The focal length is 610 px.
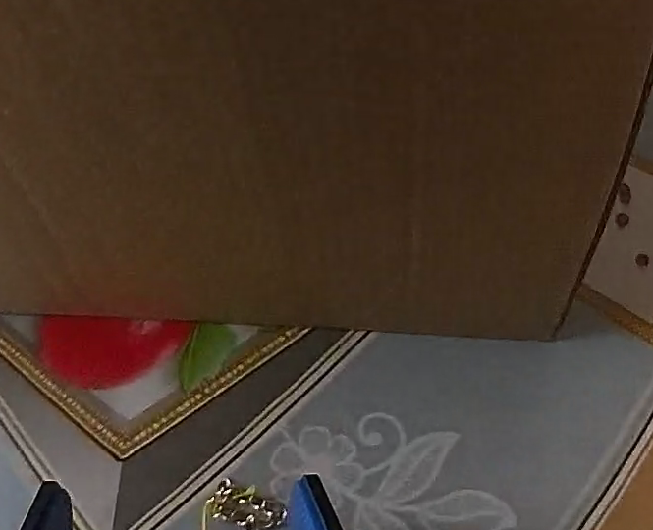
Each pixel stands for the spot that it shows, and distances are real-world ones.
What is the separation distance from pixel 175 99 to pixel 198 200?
26mm

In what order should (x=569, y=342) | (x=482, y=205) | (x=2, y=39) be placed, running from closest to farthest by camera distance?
(x=2, y=39) < (x=482, y=205) < (x=569, y=342)

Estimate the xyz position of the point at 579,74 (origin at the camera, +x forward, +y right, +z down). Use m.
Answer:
(0.088, 0.042, -0.031)

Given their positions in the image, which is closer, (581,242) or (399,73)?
(399,73)

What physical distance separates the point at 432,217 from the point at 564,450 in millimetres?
63

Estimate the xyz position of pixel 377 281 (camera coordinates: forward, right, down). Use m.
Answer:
(0.136, 0.011, 0.003)

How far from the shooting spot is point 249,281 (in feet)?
0.459

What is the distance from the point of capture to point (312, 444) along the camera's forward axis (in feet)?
0.447

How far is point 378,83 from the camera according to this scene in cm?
9.4

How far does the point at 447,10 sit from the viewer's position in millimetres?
82

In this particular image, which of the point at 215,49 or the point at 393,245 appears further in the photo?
the point at 393,245

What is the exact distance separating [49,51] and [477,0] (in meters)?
0.068

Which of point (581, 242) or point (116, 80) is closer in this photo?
point (116, 80)

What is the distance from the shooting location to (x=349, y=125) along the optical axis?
0.101 meters

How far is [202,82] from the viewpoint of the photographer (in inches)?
3.77

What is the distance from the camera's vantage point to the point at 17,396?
148mm

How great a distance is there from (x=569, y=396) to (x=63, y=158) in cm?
12.6

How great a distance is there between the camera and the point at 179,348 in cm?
15.5

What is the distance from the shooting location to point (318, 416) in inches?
5.54

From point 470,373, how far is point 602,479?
4.2 centimetres

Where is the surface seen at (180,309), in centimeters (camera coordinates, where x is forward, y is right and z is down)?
(15.4, -3.8, 1.1)

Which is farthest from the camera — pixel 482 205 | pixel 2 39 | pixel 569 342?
pixel 569 342
